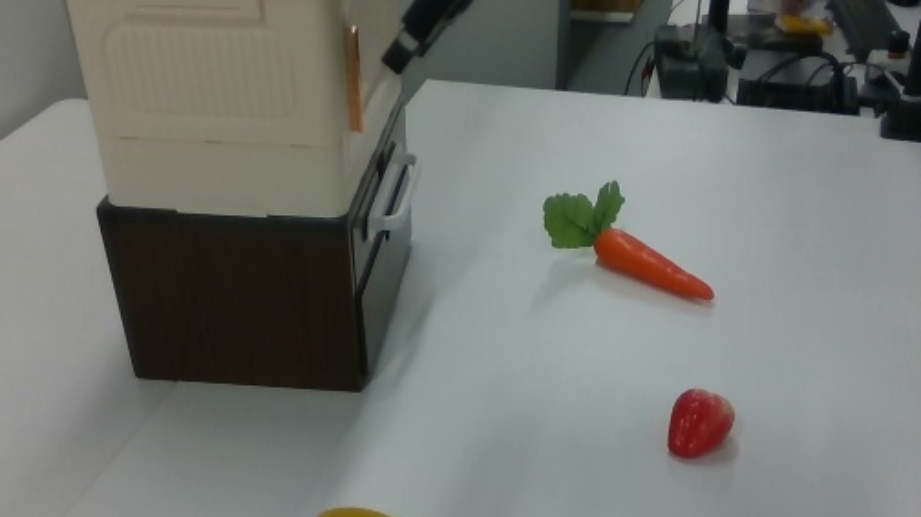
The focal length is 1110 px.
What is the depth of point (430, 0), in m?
0.918
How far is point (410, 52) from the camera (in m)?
0.963
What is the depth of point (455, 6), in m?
0.951
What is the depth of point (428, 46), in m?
1.044
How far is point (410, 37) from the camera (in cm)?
95.5
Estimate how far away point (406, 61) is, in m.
0.972
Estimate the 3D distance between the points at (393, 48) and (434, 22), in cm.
5.2
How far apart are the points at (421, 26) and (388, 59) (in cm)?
5.5
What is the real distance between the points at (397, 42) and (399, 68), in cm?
2.4
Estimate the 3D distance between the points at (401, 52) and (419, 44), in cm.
1.7
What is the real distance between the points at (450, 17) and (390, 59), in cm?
6.3
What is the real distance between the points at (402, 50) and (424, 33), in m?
0.036
